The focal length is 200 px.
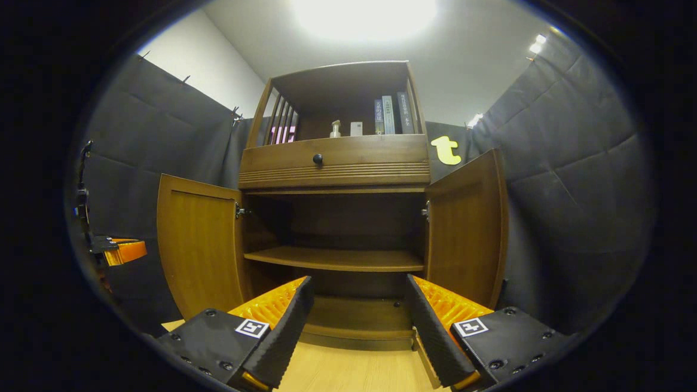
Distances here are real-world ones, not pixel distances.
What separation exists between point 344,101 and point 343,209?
59.8 cm

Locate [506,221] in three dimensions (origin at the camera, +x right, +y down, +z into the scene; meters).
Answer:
(0.167, 0.031, 0.152)

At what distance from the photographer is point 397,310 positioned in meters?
0.642

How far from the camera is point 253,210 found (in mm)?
591

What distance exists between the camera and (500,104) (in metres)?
0.803

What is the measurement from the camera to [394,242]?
0.772 m

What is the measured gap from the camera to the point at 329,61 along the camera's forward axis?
1.667 m

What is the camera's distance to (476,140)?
3.962 feet

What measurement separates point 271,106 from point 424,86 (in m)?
1.648

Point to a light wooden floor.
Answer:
[358, 379]

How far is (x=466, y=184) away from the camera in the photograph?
9.50 inches

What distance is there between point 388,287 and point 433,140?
1148mm

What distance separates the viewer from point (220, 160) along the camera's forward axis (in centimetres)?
108.9

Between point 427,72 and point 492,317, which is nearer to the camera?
point 492,317

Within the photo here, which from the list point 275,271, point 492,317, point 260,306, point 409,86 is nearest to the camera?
point 492,317

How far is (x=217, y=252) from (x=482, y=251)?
584 mm

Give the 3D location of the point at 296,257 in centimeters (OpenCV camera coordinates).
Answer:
(-16.1, 21.3, 54.3)

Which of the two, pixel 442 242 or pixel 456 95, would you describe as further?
pixel 456 95
